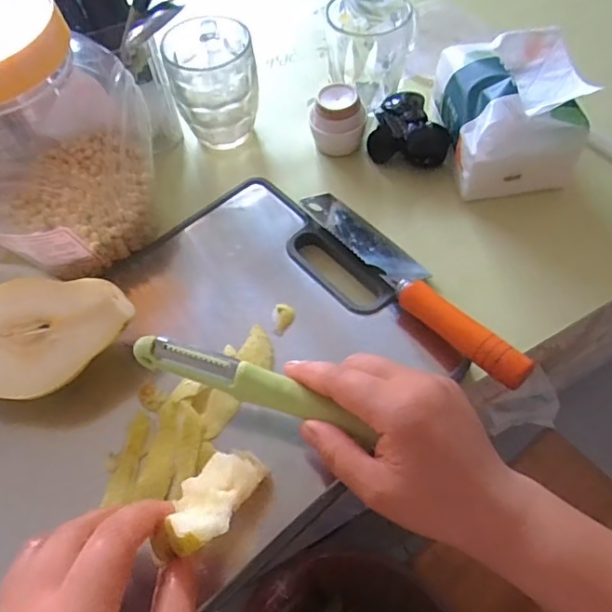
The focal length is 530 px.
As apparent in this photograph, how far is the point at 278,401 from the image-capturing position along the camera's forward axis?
311 millimetres

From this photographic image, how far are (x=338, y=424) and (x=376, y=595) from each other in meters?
0.436

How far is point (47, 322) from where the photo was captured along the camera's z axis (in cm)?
34.5

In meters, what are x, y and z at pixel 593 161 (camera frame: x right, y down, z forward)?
(0.250, -0.126, 0.459)

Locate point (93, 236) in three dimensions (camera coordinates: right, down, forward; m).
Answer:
(-0.160, -0.052, 0.399)

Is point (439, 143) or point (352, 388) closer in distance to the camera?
point (352, 388)

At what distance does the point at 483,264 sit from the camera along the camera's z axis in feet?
1.366

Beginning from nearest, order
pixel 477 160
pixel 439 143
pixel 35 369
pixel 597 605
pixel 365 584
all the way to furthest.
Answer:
pixel 597 605 → pixel 35 369 → pixel 477 160 → pixel 439 143 → pixel 365 584

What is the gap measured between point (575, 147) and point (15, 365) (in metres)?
0.441

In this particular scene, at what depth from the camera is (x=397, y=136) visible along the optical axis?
1.515ft

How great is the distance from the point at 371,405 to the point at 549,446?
1.364 ft

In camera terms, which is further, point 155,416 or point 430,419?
point 155,416

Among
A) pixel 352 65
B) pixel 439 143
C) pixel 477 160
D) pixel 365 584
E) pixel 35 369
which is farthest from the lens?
pixel 365 584

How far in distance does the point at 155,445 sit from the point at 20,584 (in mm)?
121

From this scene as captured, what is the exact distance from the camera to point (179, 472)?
32.7 cm

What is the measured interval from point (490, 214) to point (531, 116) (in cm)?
8.1

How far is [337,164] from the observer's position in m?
0.489

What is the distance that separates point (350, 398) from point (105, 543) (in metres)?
0.135

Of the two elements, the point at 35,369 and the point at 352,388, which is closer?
the point at 352,388

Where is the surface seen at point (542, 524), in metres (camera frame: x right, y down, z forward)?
(0.121, 0.111, 0.270)

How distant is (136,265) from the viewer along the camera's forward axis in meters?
0.443

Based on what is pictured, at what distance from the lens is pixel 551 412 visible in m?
0.694

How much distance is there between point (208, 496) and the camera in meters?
0.279
